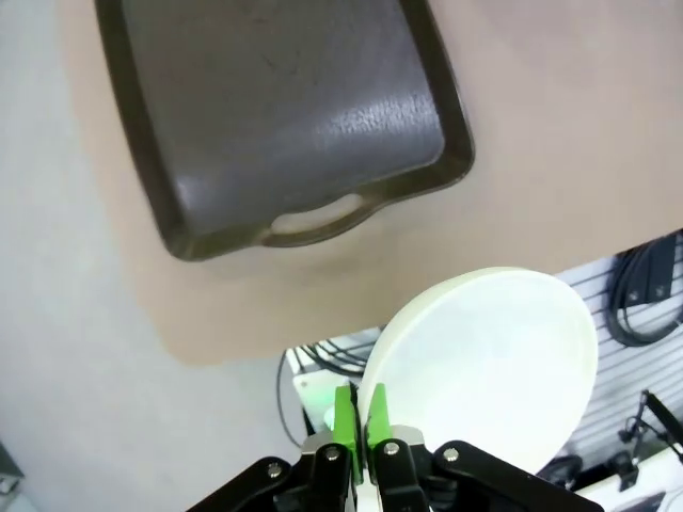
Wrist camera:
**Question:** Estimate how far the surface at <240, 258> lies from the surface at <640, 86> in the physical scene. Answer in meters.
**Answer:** The distance is about 0.484 metres.

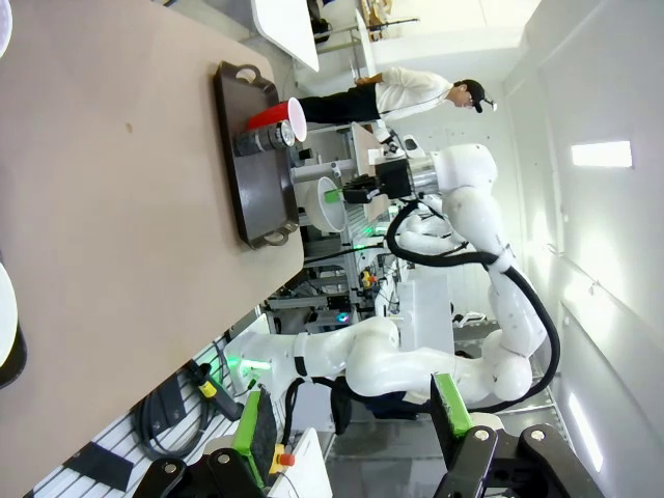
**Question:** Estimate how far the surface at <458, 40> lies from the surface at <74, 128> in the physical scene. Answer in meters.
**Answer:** The distance is about 4.040 metres.

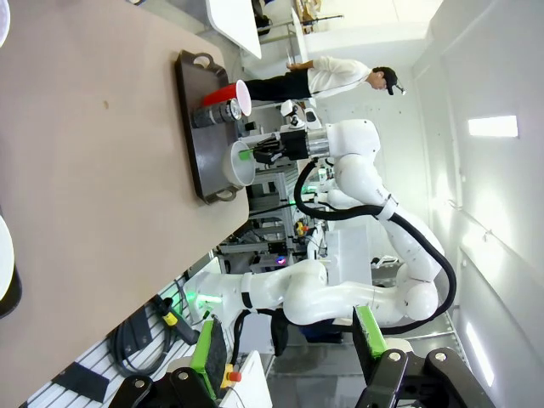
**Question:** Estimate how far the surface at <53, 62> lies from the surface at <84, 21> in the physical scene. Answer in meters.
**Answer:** The distance is about 0.128 metres.

